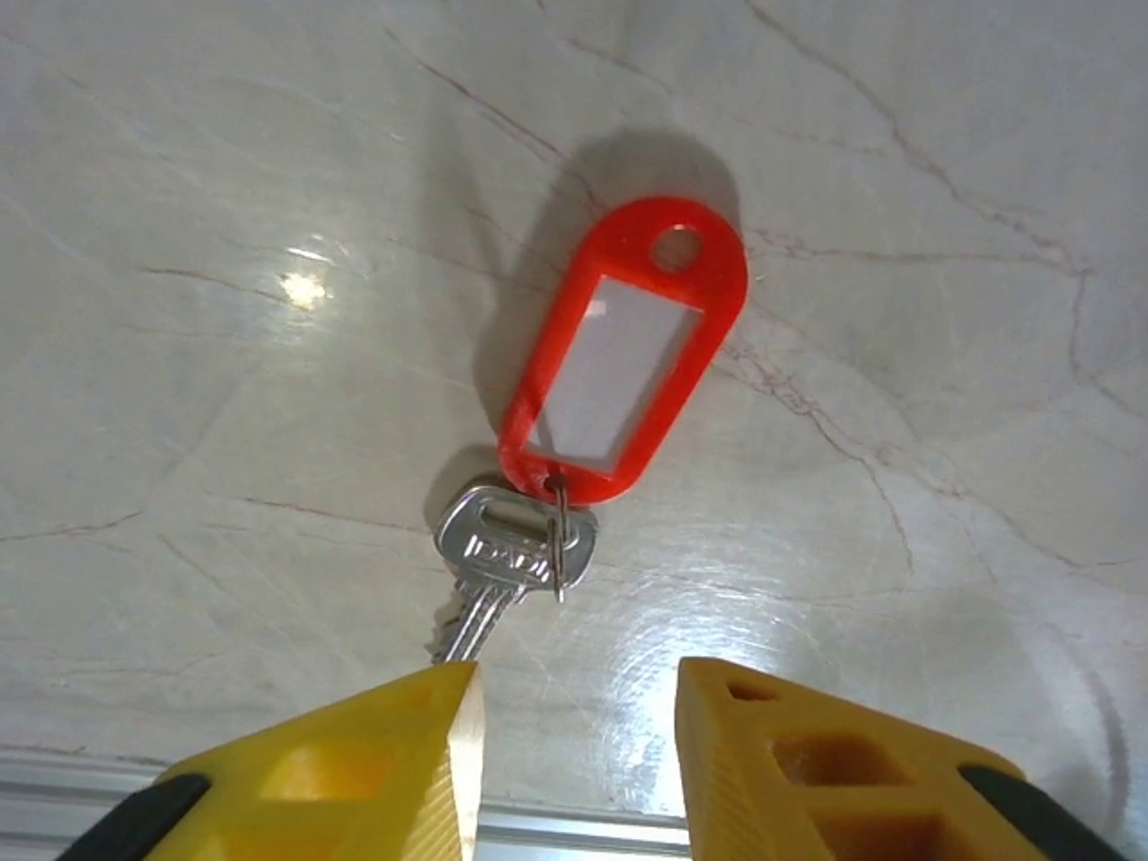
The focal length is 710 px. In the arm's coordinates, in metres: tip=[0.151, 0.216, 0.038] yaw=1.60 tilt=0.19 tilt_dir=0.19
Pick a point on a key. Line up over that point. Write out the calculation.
Key: at (492, 530)
Spot straight below the gripper: (570, 547)
Gap right in the image ≈ -0.013 m
Gap up in the image ≈ 0.002 m
Image right, in the arm's axes = (cos(yaw), sin(yaw)) = (cos(1.60), sin(1.60)) = (-0.029, 1.000)
Image up, in the arm's axes = (-sin(yaw), cos(yaw)) = (-1.000, -0.029)
Move = gap right · image right + gap up · image up = -0.013 · (-0.029, 1.000) + 0.002 · (-1.000, -0.029) = (-0.002, -0.013) m
Goal = tip + move = (0.151, 0.216) + (-0.002, -0.013) = (0.149, 0.203) m
Distance to move = √((-0.002)² + (-0.013)²) = 0.013 m
Lined up to begin with (within 0.02 m)? 0.013 < 0.02, so yes
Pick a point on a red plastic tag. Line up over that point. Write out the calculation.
Red plastic tag: at (632, 336)
Spot straight below the gripper: (570, 547)
Gap right in the image ≈ 0.008 m
Gap up in the image ≈ 0.038 m
Image right, in the arm's axes = (cos(yaw), sin(yaw)) = (cos(1.60), sin(1.60)) = (-0.029, 1.000)
Image up, in the arm's axes = (-sin(yaw), cos(yaw)) = (-1.000, -0.029)
Move = gap right · image right + gap up · image up = 0.008 · (-0.029, 1.000) + 0.038 · (-1.000, -0.029) = (-0.038, 0.007) m
Goal = tip + move = (0.151, 0.216) + (-0.038, 0.007) = (0.113, 0.223) m
Distance to move = √((-0.038)² + 0.007²) = 0.039 m
Lined up to begin with (within 0.02 m)? 0.039 ≥ 0.02, so no
